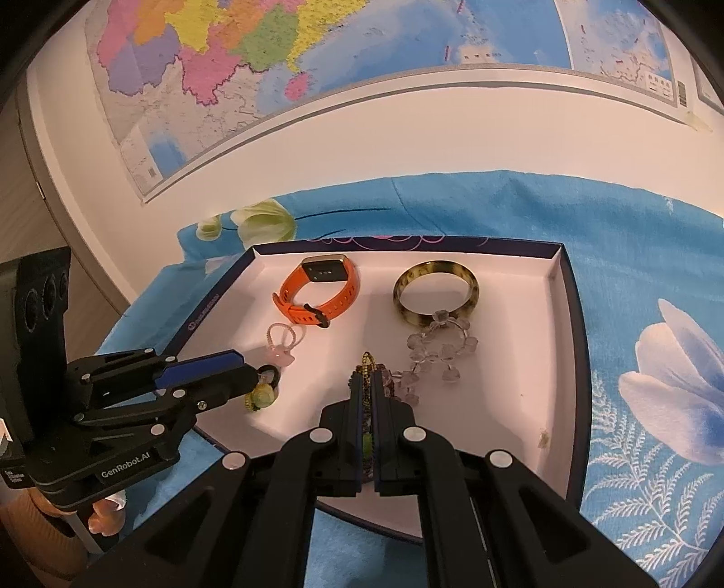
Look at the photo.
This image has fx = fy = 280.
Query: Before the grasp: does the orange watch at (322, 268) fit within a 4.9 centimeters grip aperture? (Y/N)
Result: N
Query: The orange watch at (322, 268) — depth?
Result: approximately 23 centimeters
